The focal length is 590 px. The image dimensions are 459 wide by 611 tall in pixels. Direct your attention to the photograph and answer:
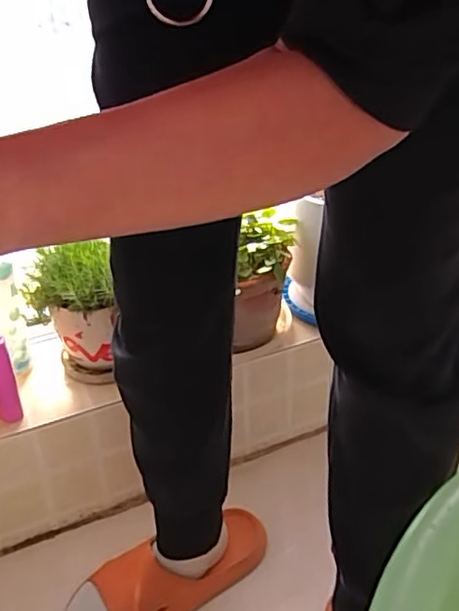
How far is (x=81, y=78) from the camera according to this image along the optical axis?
78.5 centimetres

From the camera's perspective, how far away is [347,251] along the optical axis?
0.482 m

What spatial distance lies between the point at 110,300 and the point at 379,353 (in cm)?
37.5

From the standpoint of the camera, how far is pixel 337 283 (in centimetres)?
49.0

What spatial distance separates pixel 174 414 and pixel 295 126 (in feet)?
1.372

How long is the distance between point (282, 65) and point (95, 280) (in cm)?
55.2

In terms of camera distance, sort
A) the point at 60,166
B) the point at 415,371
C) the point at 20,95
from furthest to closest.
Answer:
1. the point at 20,95
2. the point at 415,371
3. the point at 60,166

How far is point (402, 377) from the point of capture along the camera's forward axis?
0.474 m

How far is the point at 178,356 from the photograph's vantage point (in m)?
0.545

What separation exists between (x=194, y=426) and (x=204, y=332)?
11.9 centimetres

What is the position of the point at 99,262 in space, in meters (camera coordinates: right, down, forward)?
(-0.169, -0.056, 0.754)

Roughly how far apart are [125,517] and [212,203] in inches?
29.26

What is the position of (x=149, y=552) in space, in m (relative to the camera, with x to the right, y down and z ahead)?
(-0.097, 0.297, 0.718)

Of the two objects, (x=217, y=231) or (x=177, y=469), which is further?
(x=177, y=469)

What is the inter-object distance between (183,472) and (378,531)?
0.735 feet

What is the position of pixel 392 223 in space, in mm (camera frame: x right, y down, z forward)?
(127, -64, 459)

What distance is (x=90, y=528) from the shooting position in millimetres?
842

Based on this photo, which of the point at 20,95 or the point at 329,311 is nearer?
the point at 329,311

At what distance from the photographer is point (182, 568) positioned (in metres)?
0.717

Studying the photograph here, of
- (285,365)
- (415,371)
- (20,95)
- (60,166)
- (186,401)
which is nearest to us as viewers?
(60,166)

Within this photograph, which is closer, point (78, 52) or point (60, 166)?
point (60, 166)

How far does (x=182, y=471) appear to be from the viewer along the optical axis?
0.639 metres

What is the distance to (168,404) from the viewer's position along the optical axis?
585 millimetres
